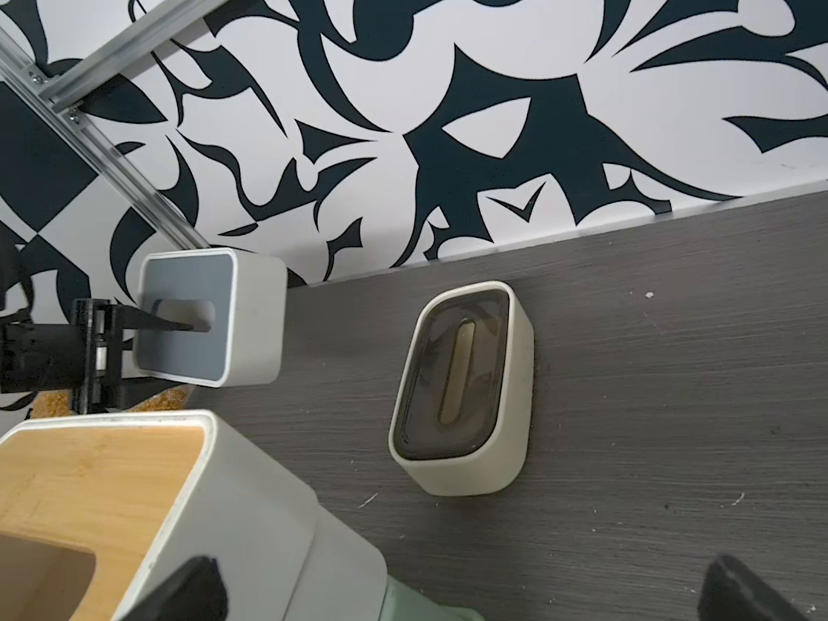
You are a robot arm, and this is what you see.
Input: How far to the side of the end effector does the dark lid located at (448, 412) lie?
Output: From here, 0.023 m left.
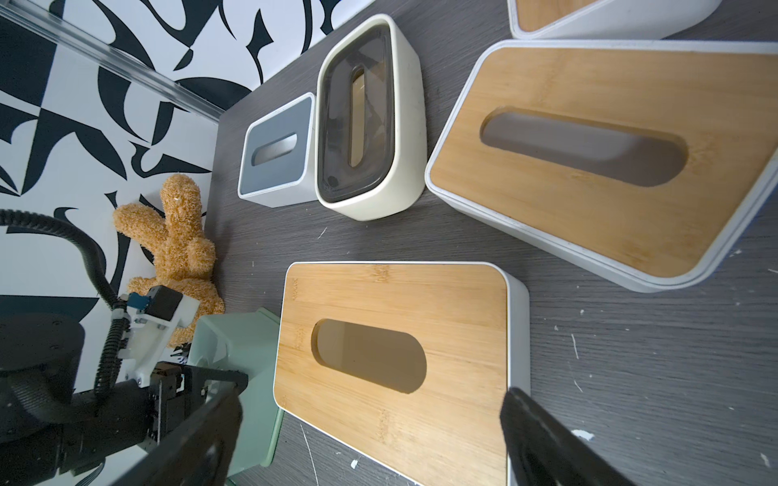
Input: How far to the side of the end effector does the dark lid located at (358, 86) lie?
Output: From here, 0.022 m left.
